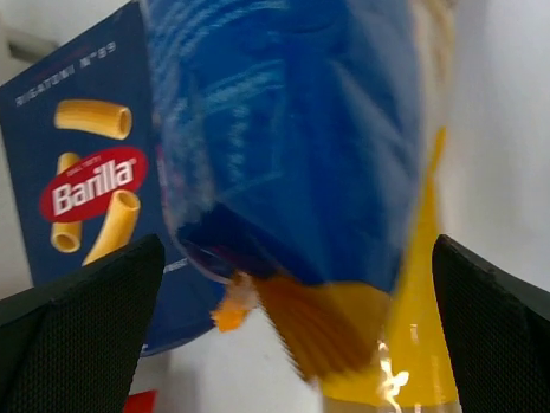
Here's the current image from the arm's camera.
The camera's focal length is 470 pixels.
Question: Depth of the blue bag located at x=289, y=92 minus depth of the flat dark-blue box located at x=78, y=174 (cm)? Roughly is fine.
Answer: -18cm

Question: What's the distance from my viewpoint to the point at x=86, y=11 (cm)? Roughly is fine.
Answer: 41cm

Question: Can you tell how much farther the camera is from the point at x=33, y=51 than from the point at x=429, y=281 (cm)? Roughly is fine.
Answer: 16cm

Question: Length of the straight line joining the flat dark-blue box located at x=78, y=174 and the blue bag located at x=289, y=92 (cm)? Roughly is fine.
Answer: 22cm

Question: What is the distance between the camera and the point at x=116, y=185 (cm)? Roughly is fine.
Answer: 28cm

